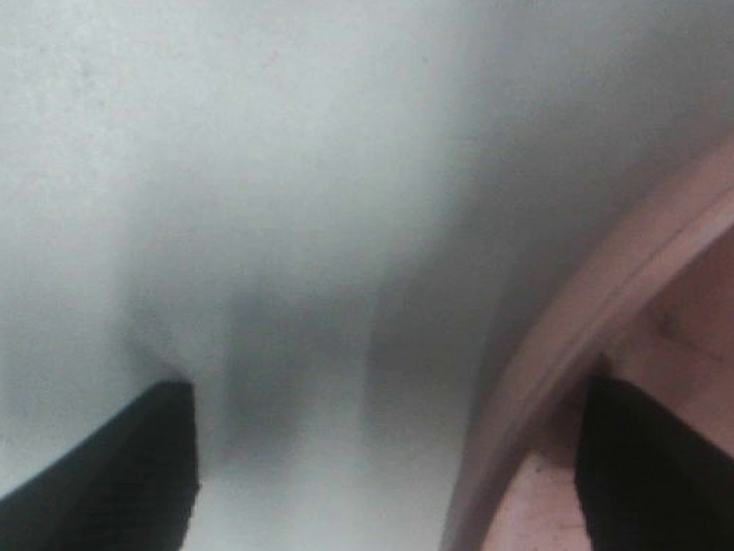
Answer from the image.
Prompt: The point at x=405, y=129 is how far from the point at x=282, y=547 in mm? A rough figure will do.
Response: About 80 mm.

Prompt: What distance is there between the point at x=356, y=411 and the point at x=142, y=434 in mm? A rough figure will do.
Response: About 39 mm.

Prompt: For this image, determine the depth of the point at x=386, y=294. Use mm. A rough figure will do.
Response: About 116 mm.

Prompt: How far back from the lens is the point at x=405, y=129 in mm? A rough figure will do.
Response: About 106 mm.

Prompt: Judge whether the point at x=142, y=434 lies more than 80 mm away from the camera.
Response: Yes.

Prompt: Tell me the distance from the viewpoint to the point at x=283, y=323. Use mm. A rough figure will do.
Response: About 117 mm.

